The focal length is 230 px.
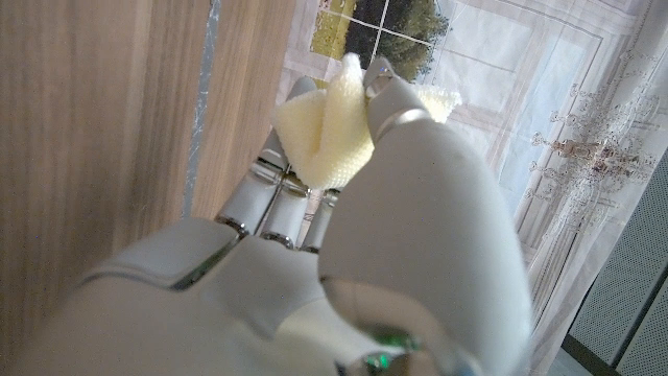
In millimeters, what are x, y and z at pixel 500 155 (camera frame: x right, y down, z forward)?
(351, -82, 503)

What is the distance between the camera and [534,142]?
49.9cm

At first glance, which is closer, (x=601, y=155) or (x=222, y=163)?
(x=222, y=163)

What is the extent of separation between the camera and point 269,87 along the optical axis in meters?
0.413

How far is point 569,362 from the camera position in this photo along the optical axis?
42.58 inches

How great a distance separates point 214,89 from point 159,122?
0.082 m

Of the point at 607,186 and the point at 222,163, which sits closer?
the point at 222,163

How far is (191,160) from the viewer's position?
0.774 ft

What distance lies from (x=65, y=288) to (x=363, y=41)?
509mm

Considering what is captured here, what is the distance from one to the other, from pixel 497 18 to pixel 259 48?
450 mm

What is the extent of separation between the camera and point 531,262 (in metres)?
0.559

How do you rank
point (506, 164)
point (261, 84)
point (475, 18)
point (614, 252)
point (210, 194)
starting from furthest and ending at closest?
point (614, 252), point (506, 164), point (475, 18), point (261, 84), point (210, 194)

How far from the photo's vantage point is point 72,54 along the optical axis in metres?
0.116

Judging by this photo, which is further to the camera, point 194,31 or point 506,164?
point 506,164

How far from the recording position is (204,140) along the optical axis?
9.83 inches

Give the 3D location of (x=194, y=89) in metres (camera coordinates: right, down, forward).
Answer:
(-0.133, -0.091, 0.213)

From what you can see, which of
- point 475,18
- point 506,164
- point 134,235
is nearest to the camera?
point 134,235

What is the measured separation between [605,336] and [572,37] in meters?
1.300

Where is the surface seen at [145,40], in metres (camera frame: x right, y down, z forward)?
(-0.127, -0.095, 0.152)

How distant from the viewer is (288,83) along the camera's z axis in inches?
18.53

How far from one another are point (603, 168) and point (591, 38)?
25.6 centimetres

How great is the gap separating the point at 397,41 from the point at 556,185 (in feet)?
1.496

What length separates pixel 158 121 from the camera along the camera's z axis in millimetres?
180
